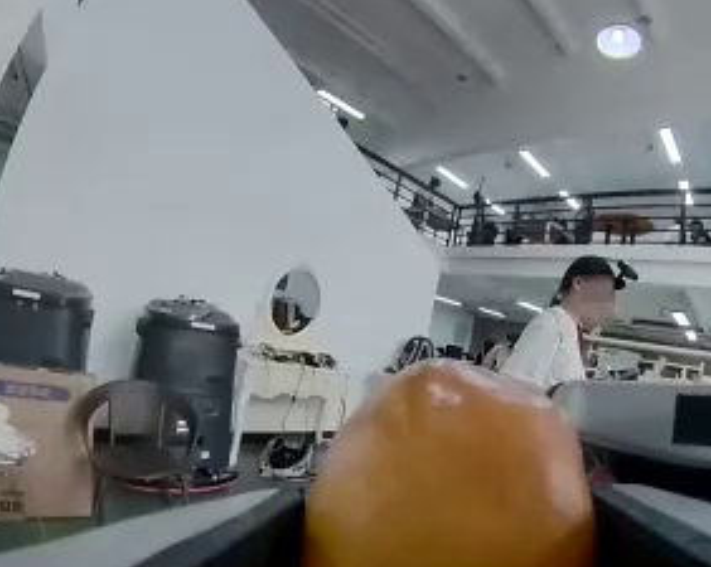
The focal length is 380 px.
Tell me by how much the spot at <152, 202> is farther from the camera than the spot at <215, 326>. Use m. 0.45 m.
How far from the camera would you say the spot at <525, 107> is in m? 6.00 m.
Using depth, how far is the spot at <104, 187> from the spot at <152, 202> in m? 0.32 m.
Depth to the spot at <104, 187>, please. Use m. 2.29 m.
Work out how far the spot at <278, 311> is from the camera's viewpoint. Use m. 3.08 m.
